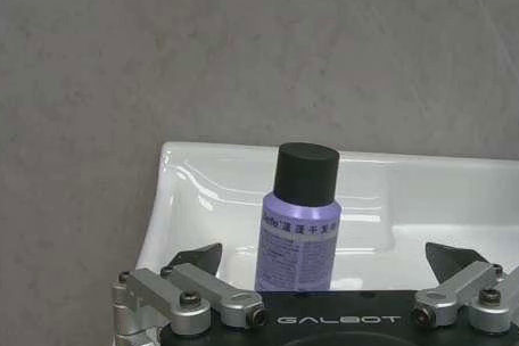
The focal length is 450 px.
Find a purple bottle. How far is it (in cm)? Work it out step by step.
Position in the image: (301, 212)
Endpoints: (262, 215), (338, 222)
Span in the image = sqrt((338 - 262)**2 + (222 - 215)**2) = 76 px
Physical span ~ 4.1 cm
Distance = focal length * physical span / span in the image = 450 * 4.1 / 76 = 24.3 cm
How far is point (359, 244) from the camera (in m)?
0.40
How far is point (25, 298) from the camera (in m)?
0.42
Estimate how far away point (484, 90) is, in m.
0.46
